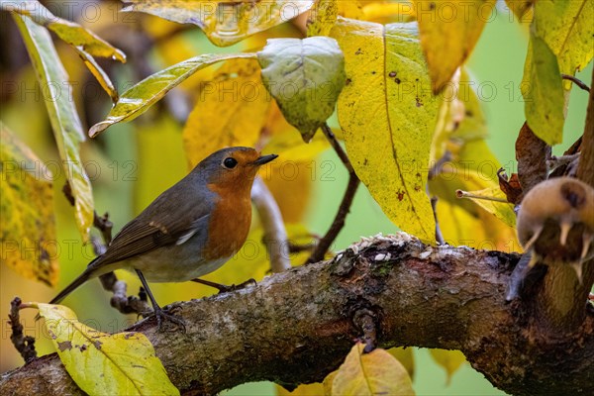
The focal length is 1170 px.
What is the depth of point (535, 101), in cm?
39.7
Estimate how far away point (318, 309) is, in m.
0.51
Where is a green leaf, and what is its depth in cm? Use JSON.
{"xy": [60, 115], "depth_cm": 53.3}
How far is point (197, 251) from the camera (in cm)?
70.3
